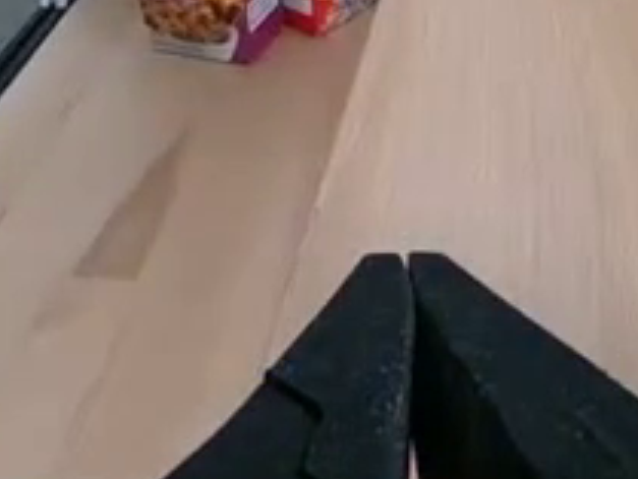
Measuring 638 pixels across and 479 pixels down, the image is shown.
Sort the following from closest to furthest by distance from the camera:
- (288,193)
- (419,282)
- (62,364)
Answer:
(419,282), (62,364), (288,193)

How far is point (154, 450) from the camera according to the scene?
38.1cm

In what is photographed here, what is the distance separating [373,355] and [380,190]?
0.172 metres

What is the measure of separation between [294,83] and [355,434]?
1.657 ft

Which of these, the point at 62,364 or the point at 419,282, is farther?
the point at 62,364

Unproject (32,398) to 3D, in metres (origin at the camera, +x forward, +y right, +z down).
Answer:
(0.406, -0.115, 0.063)

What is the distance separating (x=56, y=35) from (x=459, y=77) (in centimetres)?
41.5

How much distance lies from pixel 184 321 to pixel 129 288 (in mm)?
36

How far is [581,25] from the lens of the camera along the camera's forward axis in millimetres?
301

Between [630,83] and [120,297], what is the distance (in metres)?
0.253

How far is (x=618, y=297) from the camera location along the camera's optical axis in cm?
21.6

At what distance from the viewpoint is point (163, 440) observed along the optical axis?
15.13 inches

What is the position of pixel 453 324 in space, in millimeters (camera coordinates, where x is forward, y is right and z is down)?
(87, 12, 7)

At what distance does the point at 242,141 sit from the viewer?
1.716 ft

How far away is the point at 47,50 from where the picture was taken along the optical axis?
615 mm

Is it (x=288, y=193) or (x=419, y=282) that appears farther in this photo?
(x=288, y=193)

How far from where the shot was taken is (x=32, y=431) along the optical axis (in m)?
0.393

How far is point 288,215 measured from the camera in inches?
18.69

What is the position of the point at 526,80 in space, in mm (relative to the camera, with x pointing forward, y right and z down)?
(282, 60, -46)

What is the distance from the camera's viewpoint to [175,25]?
0.581 m

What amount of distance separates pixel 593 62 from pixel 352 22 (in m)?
0.337

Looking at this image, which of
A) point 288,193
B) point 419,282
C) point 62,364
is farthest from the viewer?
point 288,193
